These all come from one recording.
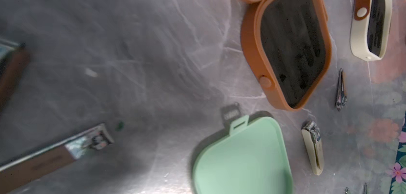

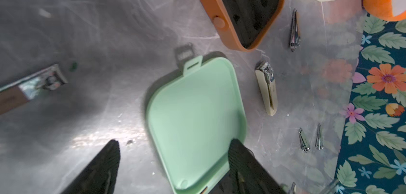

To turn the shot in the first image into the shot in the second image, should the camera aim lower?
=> yes
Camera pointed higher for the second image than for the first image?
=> no
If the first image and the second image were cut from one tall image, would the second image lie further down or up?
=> down
